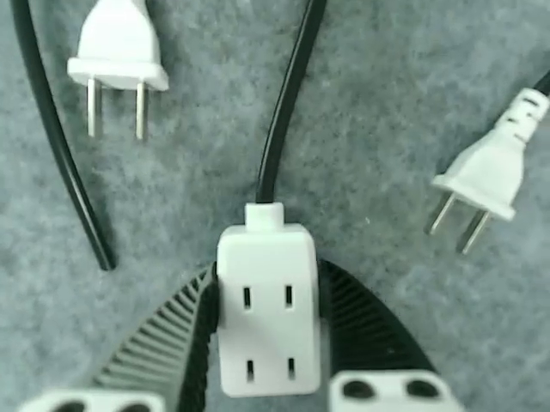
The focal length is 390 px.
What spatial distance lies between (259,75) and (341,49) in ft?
0.075

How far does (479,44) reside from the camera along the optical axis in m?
0.105

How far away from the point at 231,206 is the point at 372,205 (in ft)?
0.142

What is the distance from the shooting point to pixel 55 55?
0.345ft

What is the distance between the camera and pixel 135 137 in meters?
0.112

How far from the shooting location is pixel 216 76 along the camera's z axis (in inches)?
4.23

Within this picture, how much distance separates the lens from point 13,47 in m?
0.104

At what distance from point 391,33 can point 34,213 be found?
0.115 metres

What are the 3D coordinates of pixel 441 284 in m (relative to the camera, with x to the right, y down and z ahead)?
(0.057, 0.027, 0.129)

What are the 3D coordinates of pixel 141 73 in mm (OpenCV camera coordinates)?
(-31, -32, 96)

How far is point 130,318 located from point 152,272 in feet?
0.063

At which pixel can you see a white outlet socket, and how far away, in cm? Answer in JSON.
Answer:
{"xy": [271, 309], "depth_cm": 10.7}

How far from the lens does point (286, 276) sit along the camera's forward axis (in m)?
0.106

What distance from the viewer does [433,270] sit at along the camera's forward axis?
0.417 feet

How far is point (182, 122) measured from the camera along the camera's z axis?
111 mm
